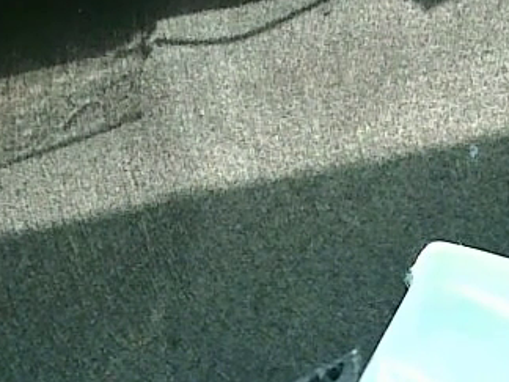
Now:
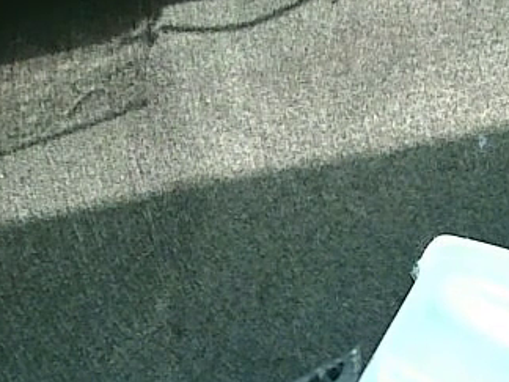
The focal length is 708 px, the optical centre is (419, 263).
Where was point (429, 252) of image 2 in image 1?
[423, 258]
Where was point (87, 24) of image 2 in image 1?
[82, 38]
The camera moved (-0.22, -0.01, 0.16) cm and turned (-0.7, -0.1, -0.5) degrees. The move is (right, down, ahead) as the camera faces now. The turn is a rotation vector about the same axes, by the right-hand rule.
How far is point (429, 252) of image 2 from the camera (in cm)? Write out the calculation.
Same point in image 1: (423, 258)
Lens distortion: small
With the camera's turn undone = (423, 258) rotated by (0.7, 0.1, 0.5) degrees = (424, 249)
Disparity in x = 424 - 429 = -5 px, too small to triangulate
Estimated depth: about 25.1 cm
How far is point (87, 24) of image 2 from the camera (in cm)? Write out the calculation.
Same point in image 1: (82, 38)
Lens distortion: small
With the camera's turn undone = (82, 38) rotated by (0.7, 0.1, 0.5) degrees = (84, 26)
Disparity in x = 84 - 87 = -3 px, too small to triangulate
Estimated depth: about 26.5 cm
